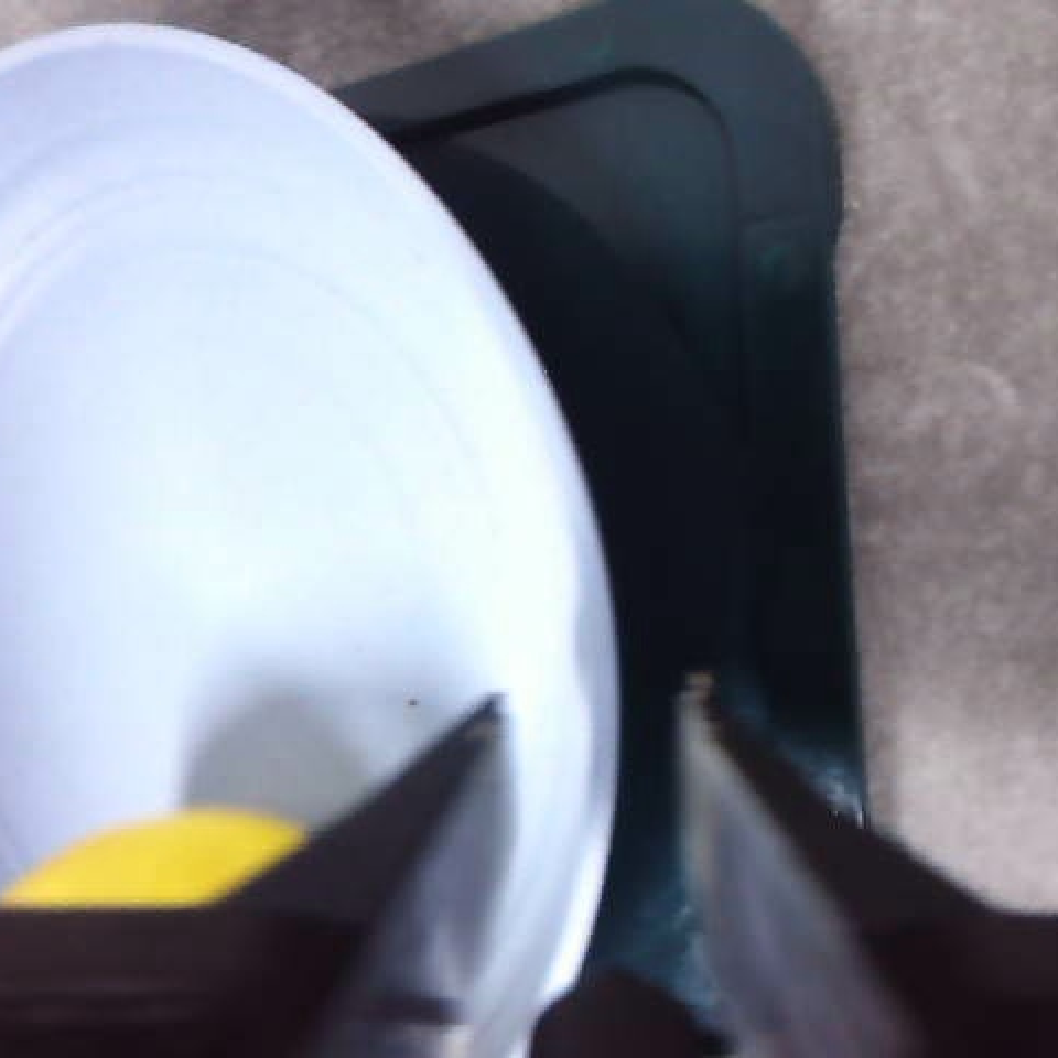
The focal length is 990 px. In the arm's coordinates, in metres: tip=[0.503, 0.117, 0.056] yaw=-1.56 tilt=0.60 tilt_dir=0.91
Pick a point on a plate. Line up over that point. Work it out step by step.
Plate: at (206, 439)
Going straight down, the gripper lands at: (605, 764)
Error right in the picture ≈ -0.092 m
Error up in the picture ≈ 0.044 m
Picture right, in the arm's axes = (cos(yaw), sin(yaw)) = (cos(-1.56), sin(-1.56)) = (0.011, -1.000)
Picture up, in the arm's axes = (-sin(yaw), cos(yaw)) = (1.000, 0.011)
Move = error right * picture right + error up * picture up = -0.092 * (0.011, -1.000) + 0.044 * (1.000, 0.011) = (0.043, 0.092) m
Target = tip + move = (0.503, 0.117) + (0.043, 0.092) = (0.546, 0.209) m
Distance to move = sqrt(0.043^2 + 0.092^2) = 0.102 m
Lined up before moving (within 0.02 m)? 0.102 >= 0.02, so no
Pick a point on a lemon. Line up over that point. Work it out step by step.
Lemon: at (162, 858)
Going straight down, the gripper lands at: (605, 764)
Error right in the picture ≈ -0.072 m
Error up in the picture ≈ -0.022 m
Picture right, in the arm's axes = (cos(yaw), sin(yaw)) = (cos(-1.56), sin(-1.56)) = (0.011, -1.000)
Picture up, in the arm's axes = (-sin(yaw), cos(yaw)) = (1.000, 0.011)
Move = error right * picture right + error up * picture up = -0.072 * (0.011, -1.000) + (-0.022) * (1.000, 0.011) = (-0.023, 0.072) m
Target = tip + move = (0.503, 0.117) + (-0.023, 0.072) = (0.480, 0.189) m
Distance to move = sqrt((-0.023)^2 + 0.072^2) = 0.076 m
Lined up before moving (within 0.02 m)? 0.076 >= 0.02, so no
